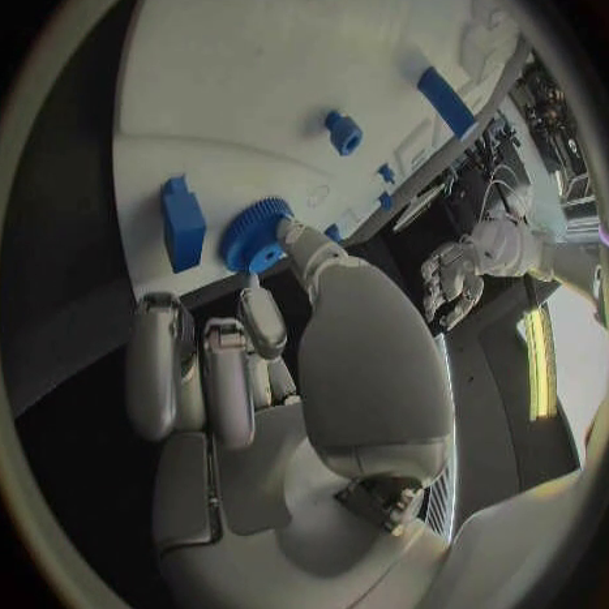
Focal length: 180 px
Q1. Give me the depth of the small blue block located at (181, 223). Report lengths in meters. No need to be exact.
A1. 0.05 meters

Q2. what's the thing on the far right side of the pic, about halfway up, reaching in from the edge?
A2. another robot hand

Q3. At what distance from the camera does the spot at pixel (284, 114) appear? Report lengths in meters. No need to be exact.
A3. 0.06 meters

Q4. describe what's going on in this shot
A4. A grey robot hand is holding a blue toothed gear between its finger and thumb at the edge of a white table. Several other blue parts are spread over the table, including a rectangular block, a bolt-like piece and a long bar. A second robot hand is visible on the right, with dark clutter and equipment behind it.

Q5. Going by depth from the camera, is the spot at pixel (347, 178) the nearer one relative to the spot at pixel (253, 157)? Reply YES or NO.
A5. NO

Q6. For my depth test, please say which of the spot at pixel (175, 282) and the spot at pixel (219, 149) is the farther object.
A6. The spot at pixel (175, 282)

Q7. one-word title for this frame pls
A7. Grasping

